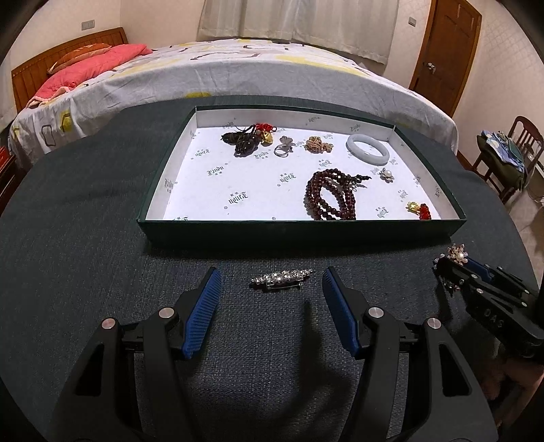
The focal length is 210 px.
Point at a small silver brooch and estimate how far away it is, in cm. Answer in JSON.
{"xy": [288, 278], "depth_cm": 14.1}
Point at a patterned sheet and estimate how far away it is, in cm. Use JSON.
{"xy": [223, 66], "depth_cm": 40.7}
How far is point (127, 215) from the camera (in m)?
0.168
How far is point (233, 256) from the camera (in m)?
0.157
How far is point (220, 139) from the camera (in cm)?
25.7
